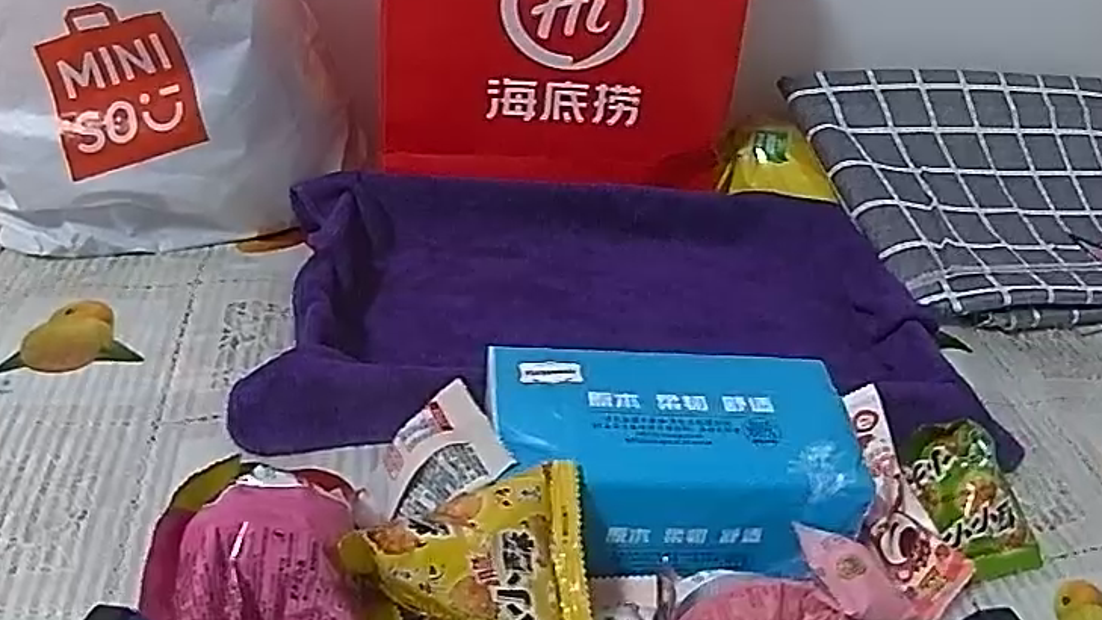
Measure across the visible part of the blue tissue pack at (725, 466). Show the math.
Real span ≈ 14.0 cm
Edges: (517, 458), (868, 473)
Span in the image = sqrt((868 - 517)^2 + (473 - 458)^2) = 351 px
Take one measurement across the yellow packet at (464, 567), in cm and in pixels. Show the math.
Real span ≈ 7.2 cm
Edges: (373, 576), (582, 556)
Span in the image = sqrt((582 - 373)^2 + (576 - 556)^2) = 210 px
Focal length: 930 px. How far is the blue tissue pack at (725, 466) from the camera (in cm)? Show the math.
Depth = focal length * real span / span in the image = 930 * 14.0 / 351 = 37.1 cm
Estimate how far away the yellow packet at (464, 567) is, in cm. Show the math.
Depth = focal length * real span / span in the image = 930 * 7.2 / 210 = 31.9 cm
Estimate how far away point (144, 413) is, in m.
0.42
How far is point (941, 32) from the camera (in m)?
0.68
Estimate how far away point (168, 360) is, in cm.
45.7
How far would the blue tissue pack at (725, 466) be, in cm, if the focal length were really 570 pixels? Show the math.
Depth = focal length * real span / span in the image = 570 * 14.0 / 351 = 22.7 cm
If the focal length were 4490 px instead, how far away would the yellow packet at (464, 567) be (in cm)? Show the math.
Depth = focal length * real span / span in the image = 4490 * 7.2 / 210 = 153.9 cm
